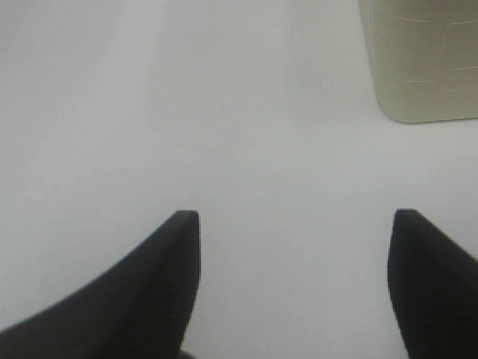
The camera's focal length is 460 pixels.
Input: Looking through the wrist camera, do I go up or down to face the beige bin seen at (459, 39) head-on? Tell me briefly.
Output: Up.
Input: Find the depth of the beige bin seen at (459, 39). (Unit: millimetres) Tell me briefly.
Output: Somewhere near 319 millimetres.
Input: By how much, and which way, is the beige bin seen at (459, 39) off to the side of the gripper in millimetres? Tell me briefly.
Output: About 119 millimetres to the right.
